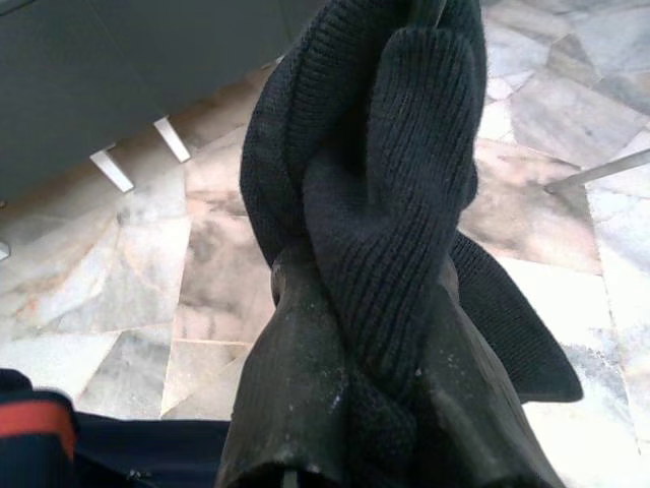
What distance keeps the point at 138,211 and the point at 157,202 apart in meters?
0.059

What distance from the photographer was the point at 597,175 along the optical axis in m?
0.799

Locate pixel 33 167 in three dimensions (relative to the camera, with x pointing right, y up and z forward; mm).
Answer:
(-667, 184, 921)

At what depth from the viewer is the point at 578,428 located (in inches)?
27.02

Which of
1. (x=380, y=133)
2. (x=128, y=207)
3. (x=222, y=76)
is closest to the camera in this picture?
(x=380, y=133)

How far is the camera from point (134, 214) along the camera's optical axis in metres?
1.142

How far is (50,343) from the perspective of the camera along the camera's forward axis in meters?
0.963

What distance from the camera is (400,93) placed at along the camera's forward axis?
2.38 inches

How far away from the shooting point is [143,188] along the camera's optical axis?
119.1cm

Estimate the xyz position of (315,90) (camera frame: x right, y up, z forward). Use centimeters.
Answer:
(-0.2, 2.8, 7.3)

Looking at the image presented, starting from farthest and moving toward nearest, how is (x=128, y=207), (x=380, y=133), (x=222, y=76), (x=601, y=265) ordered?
(x=128, y=207) → (x=222, y=76) → (x=601, y=265) → (x=380, y=133)

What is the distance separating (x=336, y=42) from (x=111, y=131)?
3.442ft

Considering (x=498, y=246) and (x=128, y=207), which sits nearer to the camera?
(x=498, y=246)

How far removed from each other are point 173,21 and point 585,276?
39.45 inches

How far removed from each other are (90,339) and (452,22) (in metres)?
1.082

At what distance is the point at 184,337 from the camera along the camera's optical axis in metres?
0.907

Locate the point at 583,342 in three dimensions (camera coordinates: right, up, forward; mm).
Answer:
(484, -176, 758)

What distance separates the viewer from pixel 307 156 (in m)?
0.081

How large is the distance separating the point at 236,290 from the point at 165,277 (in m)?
0.200

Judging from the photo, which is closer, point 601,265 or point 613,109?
point 601,265

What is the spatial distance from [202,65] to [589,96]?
0.990m

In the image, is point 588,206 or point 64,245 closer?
point 588,206

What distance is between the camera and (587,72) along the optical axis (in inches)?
43.52
